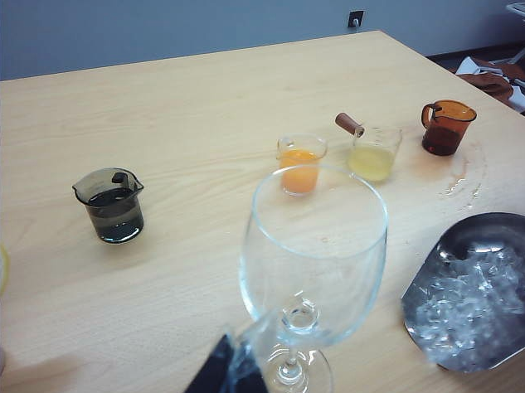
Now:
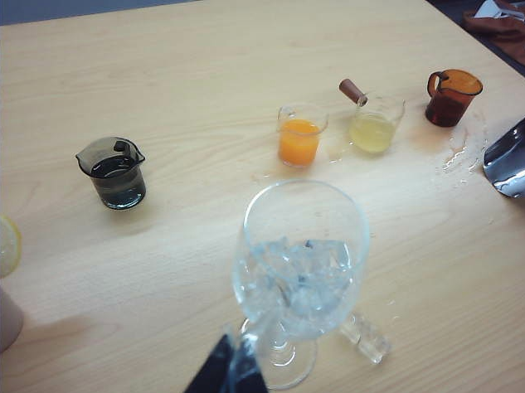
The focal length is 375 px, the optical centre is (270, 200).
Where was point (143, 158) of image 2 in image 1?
[141, 187]
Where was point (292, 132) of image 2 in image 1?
[292, 160]
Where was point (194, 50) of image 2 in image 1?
[193, 95]
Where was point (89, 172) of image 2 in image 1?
[86, 201]
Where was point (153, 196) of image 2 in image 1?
[152, 229]
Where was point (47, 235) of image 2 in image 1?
[38, 270]
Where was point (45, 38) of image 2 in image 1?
[48, 89]
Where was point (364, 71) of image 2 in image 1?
[358, 109]
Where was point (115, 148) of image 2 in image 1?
[114, 180]
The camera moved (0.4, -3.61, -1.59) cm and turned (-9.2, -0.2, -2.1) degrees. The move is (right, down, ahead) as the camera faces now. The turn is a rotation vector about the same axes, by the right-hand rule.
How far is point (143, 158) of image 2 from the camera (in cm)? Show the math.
In image 1: (141, 187)
Lens distortion: small
With the camera's turn undone = (141, 187) rotated by (9.2, 0.2, 2.1) degrees = (142, 121)
Parallax in y = 121 - 158 = -37 px
Pixels from centre = 121 - 200 = -79 px
Depth = (focal length × move down - pixels from centre × move ahead) / parallax = (375 × (-3.61) - (-79) × (-1.59)) / (-37) = (-1353.75 - 125.61) / (-37) = -1479.36 / (-37) = 40.0 cm
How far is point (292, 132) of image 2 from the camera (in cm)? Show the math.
In image 1: (292, 160)
Lens distortion: small
With the camera's turn undone = (292, 160) rotated by (9.2, 0.2, 2.1) degrees = (297, 98)
Parallax in y = 98 - 132 = -34 px
Pixels from centre = 98 - 200 = -102 px
Depth = (focal length × move down - pixels from centre × move ahead) / parallax = (375 × (-3.61) - (-102) × (-1.59)) / (-34) = (-1353.75 - 162.18) / (-34) = -1515.93 / (-34) = 44.6 cm
